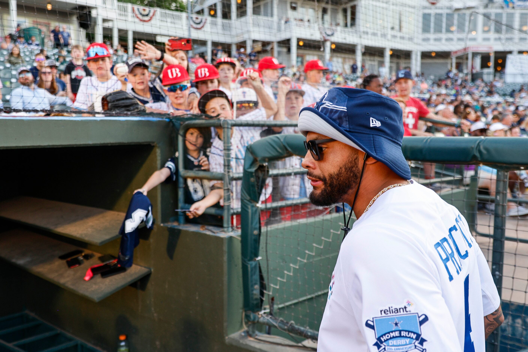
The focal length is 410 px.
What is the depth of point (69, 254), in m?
4.64
